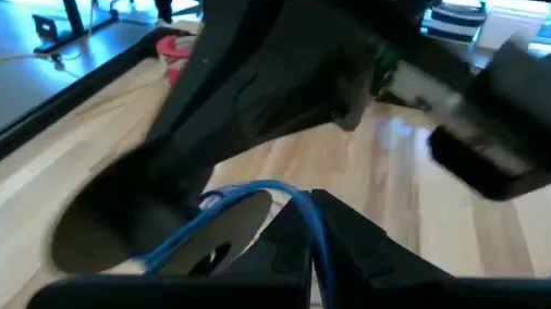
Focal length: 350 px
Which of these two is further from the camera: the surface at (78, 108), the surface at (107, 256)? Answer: The surface at (78, 108)
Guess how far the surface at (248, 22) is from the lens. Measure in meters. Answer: 0.113 meters
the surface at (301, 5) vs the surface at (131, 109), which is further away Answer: The surface at (131, 109)
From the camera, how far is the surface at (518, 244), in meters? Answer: 0.331 meters
